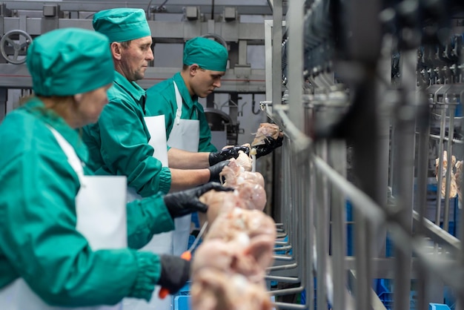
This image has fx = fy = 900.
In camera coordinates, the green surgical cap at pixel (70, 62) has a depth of 244cm.
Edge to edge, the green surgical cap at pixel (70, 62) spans 18cm.
